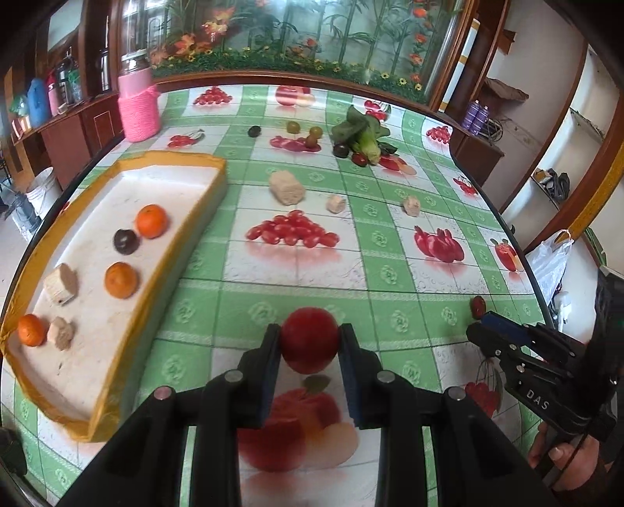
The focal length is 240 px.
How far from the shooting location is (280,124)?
16.34 inches

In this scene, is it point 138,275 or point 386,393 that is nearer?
point 386,393

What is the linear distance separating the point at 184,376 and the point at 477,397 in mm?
268

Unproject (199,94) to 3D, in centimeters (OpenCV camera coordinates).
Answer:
(-25.5, -40.8, 40.7)

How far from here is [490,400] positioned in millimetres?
170

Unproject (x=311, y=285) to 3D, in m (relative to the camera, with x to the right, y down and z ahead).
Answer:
(0.003, 0.015, 0.215)

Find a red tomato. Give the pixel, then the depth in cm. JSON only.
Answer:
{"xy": [309, 338], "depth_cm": 10.3}

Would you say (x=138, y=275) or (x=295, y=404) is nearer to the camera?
(x=295, y=404)

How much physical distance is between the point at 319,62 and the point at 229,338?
1299mm

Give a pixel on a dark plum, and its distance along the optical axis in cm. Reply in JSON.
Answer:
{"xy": [126, 241], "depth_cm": 18.4}

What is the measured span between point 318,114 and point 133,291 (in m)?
0.49

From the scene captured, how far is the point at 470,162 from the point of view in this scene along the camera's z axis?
1.16 meters

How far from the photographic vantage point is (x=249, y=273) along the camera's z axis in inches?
8.30

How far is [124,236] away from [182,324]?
0.11 meters

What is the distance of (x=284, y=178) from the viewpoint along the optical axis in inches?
9.99

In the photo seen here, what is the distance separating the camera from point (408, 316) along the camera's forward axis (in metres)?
0.21

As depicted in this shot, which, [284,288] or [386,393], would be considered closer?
[386,393]

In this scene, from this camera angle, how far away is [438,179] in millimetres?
411

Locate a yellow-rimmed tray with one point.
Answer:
(164, 250)

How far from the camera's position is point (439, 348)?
19.9cm

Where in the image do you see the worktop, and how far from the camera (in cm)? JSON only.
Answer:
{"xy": [272, 280], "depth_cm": 21.1}
